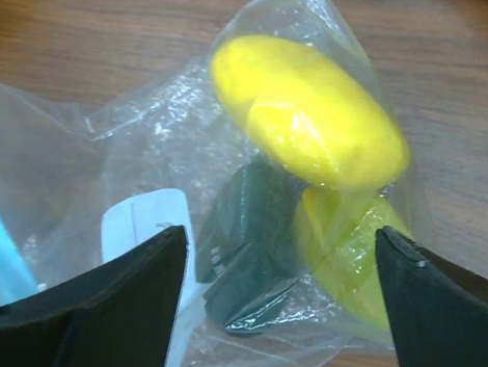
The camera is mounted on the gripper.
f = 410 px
The TCP must translate sideways to align with the white label at column 141, row 215, by 6.3 centimetres left.
The yellow fruit at column 302, row 110 is at a depth of 17.7 centimetres.
With respect to the fingers, the yellow fruit at column 302, row 110 is located on the right.
Depth-wise, along the approach, the white label at column 141, row 215 lies in front of the fingers by 2.6 centimetres.
